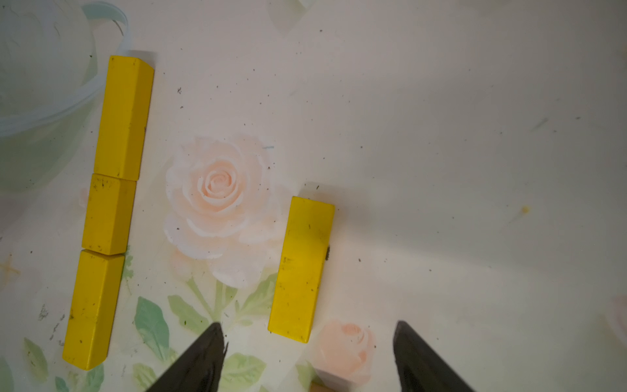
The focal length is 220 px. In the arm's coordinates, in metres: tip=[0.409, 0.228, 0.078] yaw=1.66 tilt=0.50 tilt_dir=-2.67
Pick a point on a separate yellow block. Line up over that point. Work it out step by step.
Separate yellow block: pixel (302, 267)
Going straight down, the gripper lands at: (328, 277)
Error right in the picture ≈ -0.016 m
Error up in the picture ≈ 0.008 m
Picture right, in the arm's axes = (cos(yaw), sin(yaw)) = (cos(1.66), sin(1.66)) = (-0.089, 0.996)
Picture up, in the arm's axes = (-sin(yaw), cos(yaw)) = (-0.996, -0.089)
Move = error right × picture right + error up × picture up = -0.016 × (-0.089, 0.996) + 0.008 × (-0.996, -0.089) = (-0.007, -0.017) m
Goal = tip + move = (0.409, 0.228) + (-0.007, -0.017) = (0.402, 0.211) m
Distance to move = √((-0.007)² + (-0.017)²) = 0.018 m
Lined up before moving (within 0.02 m)? 0.018 < 0.02, so yes
